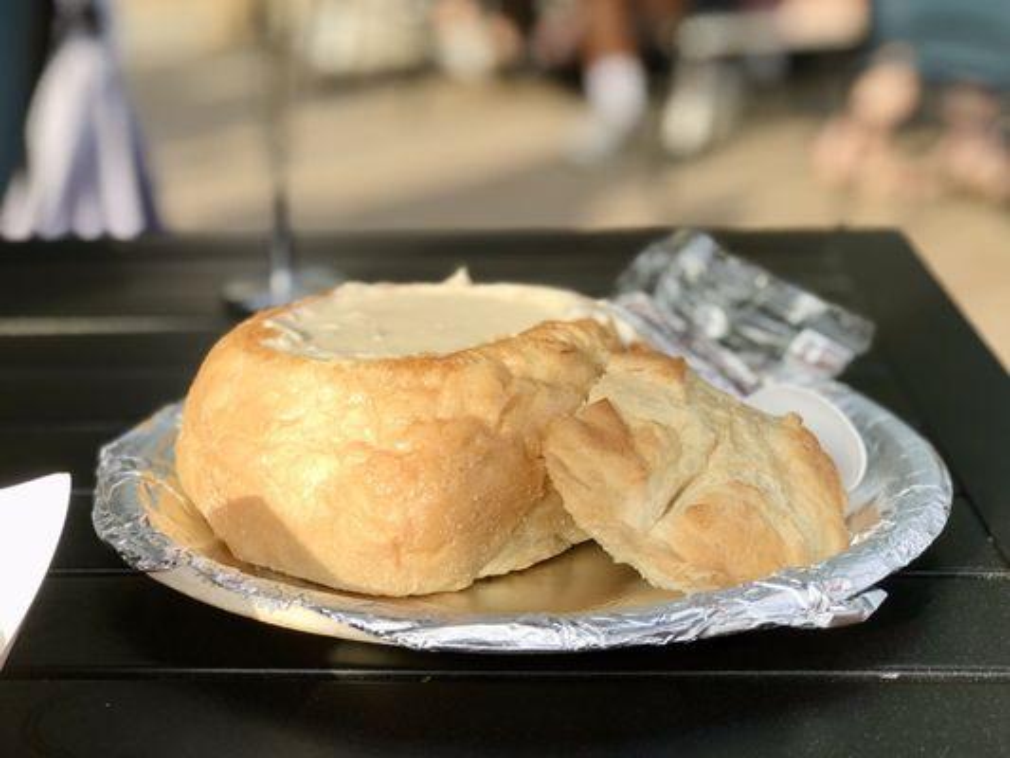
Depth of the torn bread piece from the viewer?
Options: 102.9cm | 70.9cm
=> 70.9cm
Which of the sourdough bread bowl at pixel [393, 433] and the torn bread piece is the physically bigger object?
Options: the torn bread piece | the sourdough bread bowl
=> the sourdough bread bowl
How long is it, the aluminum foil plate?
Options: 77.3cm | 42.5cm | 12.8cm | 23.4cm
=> 23.4cm
